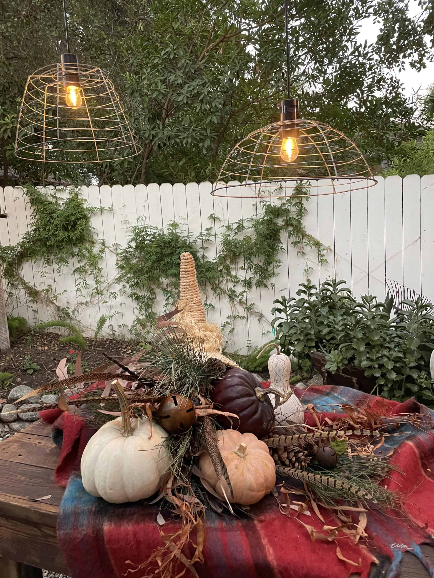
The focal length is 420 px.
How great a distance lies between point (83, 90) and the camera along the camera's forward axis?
6.20 feet

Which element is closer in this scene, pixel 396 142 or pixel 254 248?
pixel 254 248

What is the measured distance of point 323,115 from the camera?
5256 mm

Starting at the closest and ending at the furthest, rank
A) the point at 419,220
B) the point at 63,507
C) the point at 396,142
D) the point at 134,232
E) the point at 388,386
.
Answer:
the point at 63,507 < the point at 388,386 < the point at 419,220 < the point at 134,232 < the point at 396,142

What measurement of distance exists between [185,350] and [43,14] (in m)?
5.80

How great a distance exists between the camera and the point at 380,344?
6.06 feet

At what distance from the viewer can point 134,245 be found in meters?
4.33

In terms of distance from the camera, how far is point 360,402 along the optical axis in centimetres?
133

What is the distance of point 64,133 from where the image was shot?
215 inches

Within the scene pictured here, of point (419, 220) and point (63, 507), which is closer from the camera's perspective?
point (63, 507)

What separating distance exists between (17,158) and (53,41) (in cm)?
154

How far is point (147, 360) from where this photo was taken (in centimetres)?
109

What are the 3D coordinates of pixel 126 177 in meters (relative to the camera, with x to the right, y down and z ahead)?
(-1.16, -1.43, 5.40)

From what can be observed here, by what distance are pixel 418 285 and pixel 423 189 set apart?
0.81m

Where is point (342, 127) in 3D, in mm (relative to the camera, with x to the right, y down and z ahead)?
(1564, -2004, 5241)

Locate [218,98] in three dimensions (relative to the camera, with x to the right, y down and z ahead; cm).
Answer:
(2, -206, 454)

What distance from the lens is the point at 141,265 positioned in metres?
4.31

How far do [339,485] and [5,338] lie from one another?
13.2ft

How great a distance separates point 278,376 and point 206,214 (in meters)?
3.09

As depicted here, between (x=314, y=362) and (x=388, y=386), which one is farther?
(x=314, y=362)

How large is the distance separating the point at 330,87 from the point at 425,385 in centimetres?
441

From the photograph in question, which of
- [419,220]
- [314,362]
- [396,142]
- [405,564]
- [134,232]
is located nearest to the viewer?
[405,564]

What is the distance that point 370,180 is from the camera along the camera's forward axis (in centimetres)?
368
